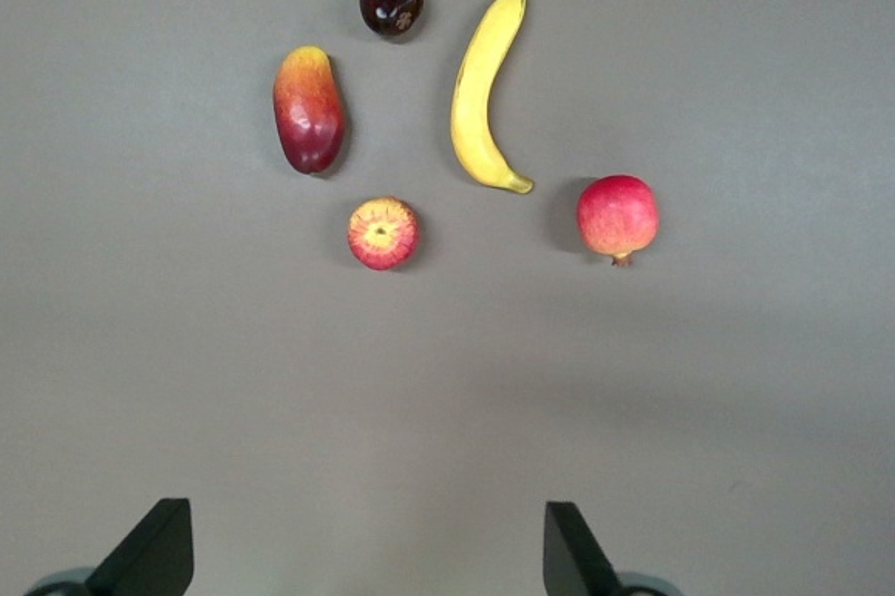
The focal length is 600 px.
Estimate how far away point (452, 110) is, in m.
0.584
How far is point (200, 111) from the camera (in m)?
0.636
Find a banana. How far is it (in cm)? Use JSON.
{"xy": [478, 152], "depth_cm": 58.6}
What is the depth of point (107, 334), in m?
0.690
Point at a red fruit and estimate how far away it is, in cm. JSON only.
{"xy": [619, 210], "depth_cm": 55.0}
